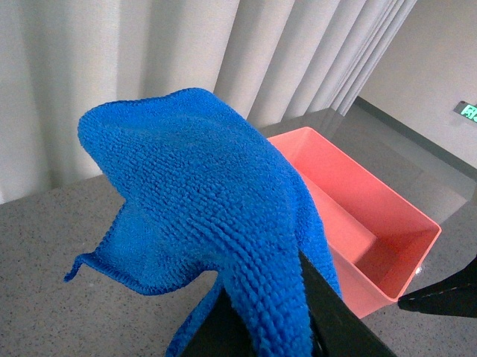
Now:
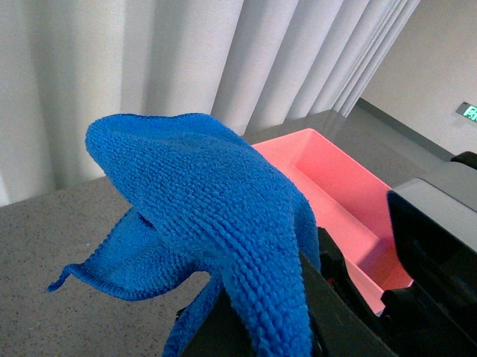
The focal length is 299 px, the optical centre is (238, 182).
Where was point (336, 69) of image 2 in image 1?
[334, 67]
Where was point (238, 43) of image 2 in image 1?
[235, 41]
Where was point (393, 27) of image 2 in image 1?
[391, 25]
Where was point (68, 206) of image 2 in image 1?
[63, 205]
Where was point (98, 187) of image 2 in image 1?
[94, 185]
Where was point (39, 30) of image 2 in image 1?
[32, 26]
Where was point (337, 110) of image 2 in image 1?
[335, 109]
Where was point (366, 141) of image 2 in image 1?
[364, 140]
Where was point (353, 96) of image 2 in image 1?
[351, 94]
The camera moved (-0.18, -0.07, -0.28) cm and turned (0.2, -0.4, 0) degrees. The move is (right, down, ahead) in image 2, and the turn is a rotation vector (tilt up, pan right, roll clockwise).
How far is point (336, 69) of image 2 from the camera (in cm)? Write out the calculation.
Match in image 1: (334, 67)
Lens distortion: small
Corrected for the turn = (334, 67) rotated by (-0.2, 0.4, 0) degrees = (336, 68)
Parallax in y = 68 - 69 = -1 px, too small to triangulate
Estimated depth ≈ 91.8 cm
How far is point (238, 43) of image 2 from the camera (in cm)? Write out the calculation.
Match in image 1: (235, 41)
Lens distortion: small
Corrected for the turn = (235, 41) rotated by (-0.2, 0.4, 0) degrees = (237, 42)
Parallax in x = 237 - 238 = -1 px, too small to triangulate
Estimated depth ≈ 58.1 cm
